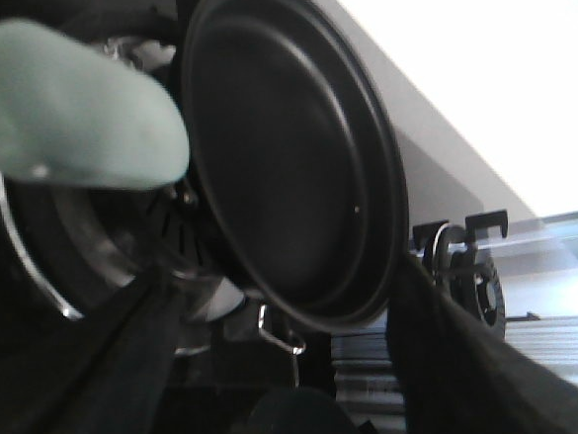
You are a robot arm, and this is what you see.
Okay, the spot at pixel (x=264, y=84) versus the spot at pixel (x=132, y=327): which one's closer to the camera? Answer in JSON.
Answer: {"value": "spot at pixel (x=132, y=327)"}
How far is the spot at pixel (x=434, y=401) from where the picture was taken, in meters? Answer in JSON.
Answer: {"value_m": 0.094}
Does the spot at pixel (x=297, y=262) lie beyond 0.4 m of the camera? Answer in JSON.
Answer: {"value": false}
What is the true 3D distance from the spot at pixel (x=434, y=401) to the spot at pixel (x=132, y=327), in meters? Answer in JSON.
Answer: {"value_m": 0.058}
